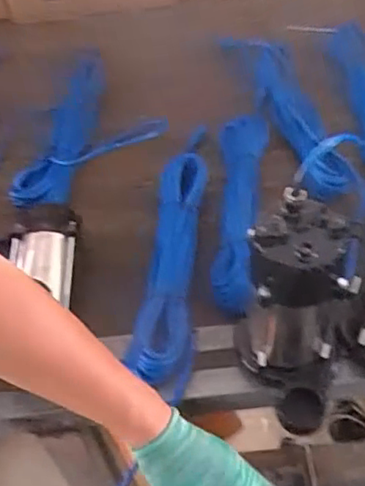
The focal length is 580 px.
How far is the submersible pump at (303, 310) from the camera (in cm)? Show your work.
Edge pixels: (317, 200), (283, 427)
Real size: about 24.9 cm
Size in the image = sqrt((317 - 283)^2 + (427 - 200)^2) = 230 px
Distance from the camera = focal length * real size / size in the image = 580 * 24.9 / 230 = 62.8 cm
